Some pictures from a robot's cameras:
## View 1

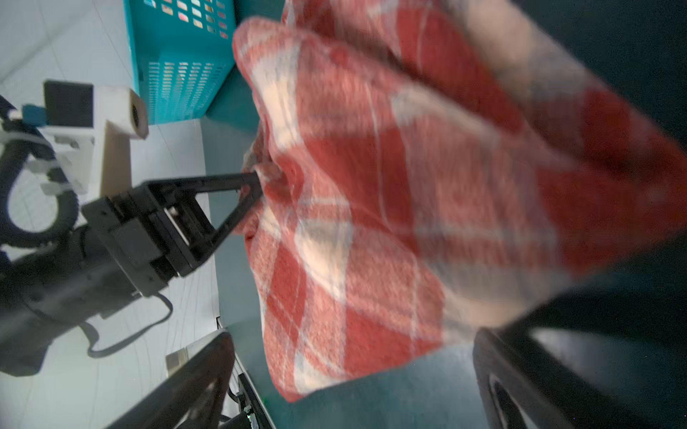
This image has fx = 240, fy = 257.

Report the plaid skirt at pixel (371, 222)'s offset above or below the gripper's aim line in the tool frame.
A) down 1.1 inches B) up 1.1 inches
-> B
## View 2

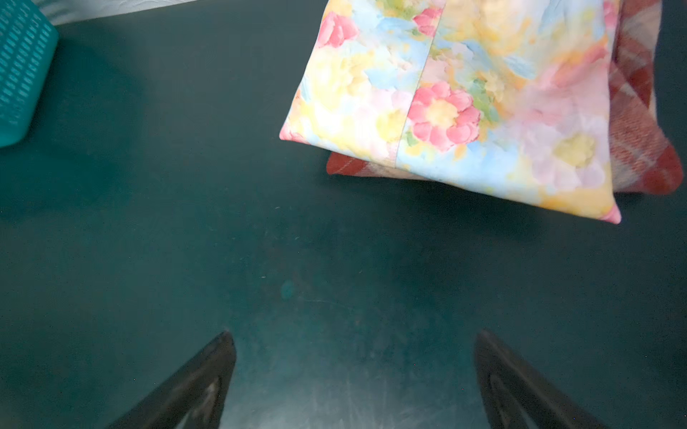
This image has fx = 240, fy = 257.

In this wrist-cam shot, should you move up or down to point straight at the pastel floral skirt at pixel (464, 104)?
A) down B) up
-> B
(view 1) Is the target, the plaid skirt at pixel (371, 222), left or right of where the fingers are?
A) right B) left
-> A
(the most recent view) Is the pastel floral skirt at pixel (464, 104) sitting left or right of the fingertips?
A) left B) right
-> B
